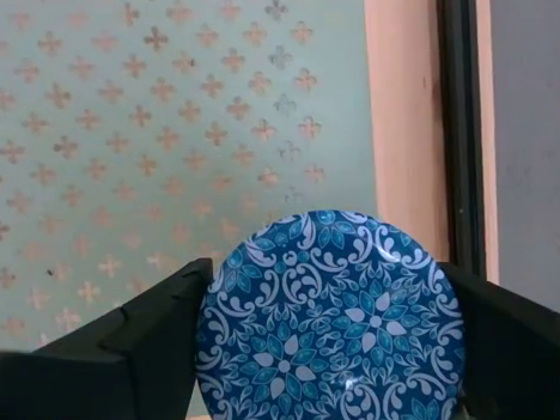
Could you work out the distance between the spot at (409, 251) and the blue-patterned round tin at (329, 317)? Round it.
About 2 centimetres.

Give the depth of the spot at (522, 253) relative to the camera. Round it.
About 116 centimetres.

Need the camera-distance difference: the spot at (456, 114) minus the blue-patterned round tin at (329, 317). Round it.
About 20 centimetres.

Is the spot at (409, 251) in front of the spot at (305, 174), as seen from the camera? True or false?
True.

What depth would a depth sensor at the camera report for the spot at (98, 218)? Round it.
About 27 centimetres.

I want to know how far the spot at (474, 255) is from the spot at (98, 218). Round it.
About 27 centimetres.

what is distance of the spot at (156, 340) to the camera
Round it.
About 7 centimetres.

